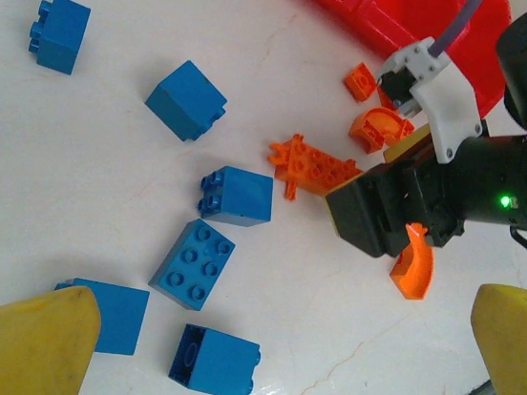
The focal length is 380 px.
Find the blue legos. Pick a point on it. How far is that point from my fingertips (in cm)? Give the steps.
Where the fingertips would meet: at (284, 305), depth ≈ 9.4 cm
Blue legos: at (201, 261), depth ≈ 23.4 cm
Forward = object depth - fingertip depth = 23.4 - 9.4 = 14.0 cm
Right of the fingertips ≈ -4.9 cm
Down from the fingertips ≈ 2.5 cm
Total distance = √(forward² + right² + down²) = √(14.0² + (-4.9)² + 2.5²) = 15.0 cm
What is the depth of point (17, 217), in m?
0.201
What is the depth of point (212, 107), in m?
0.254
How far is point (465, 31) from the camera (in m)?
0.418
